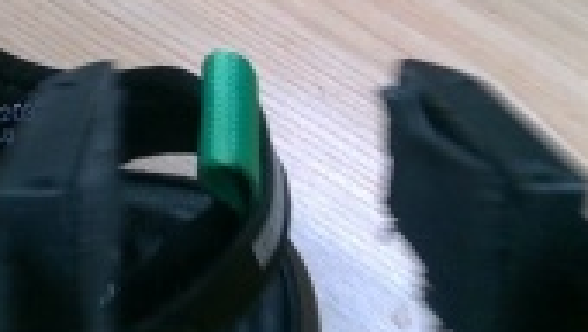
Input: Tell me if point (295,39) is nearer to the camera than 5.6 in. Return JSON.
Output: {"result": false}
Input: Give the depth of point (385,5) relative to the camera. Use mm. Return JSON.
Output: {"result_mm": 250}
